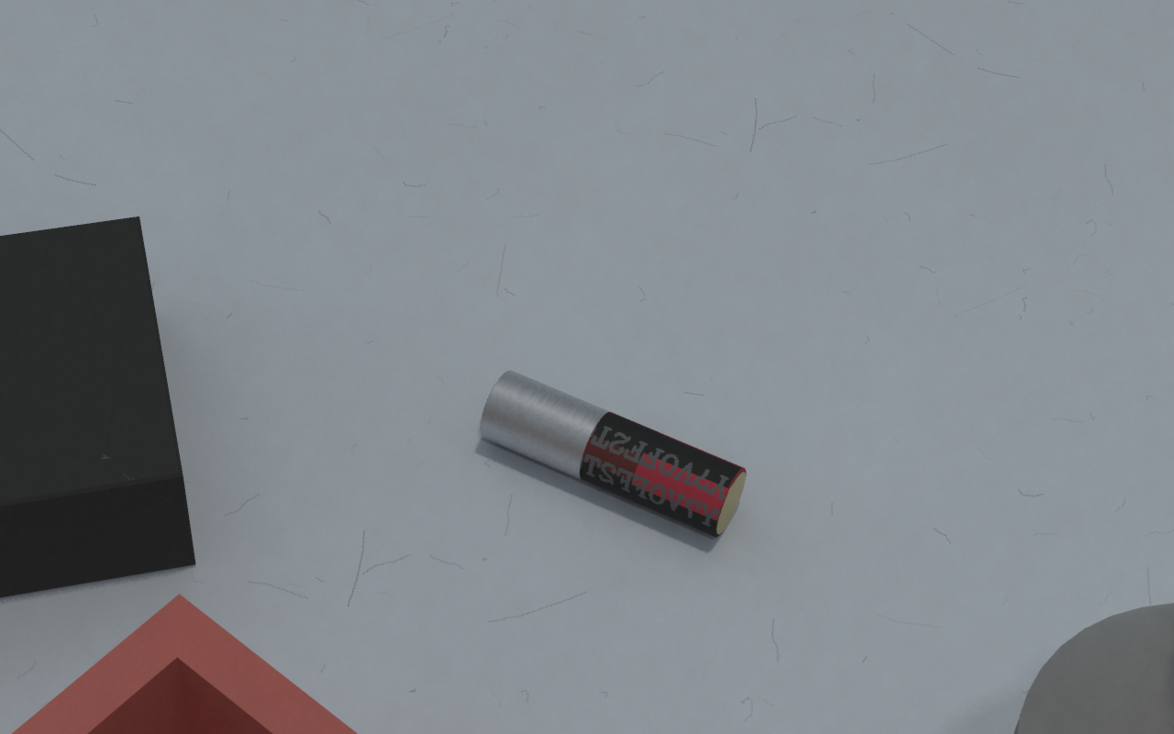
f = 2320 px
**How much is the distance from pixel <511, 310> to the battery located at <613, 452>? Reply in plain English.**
The Euclidean distance from pixel <511, 310> to the battery located at <613, 452> measures 6.8 cm.

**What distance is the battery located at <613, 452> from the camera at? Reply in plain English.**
The z-distance from the camera to the battery located at <613, 452> is 56.4 cm.

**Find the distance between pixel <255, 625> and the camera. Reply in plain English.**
The depth of pixel <255, 625> is 54.7 cm.

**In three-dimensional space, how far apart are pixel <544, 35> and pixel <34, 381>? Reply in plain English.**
The estimated distance from pixel <34, 381> to pixel <544, 35> is 21.0 cm.

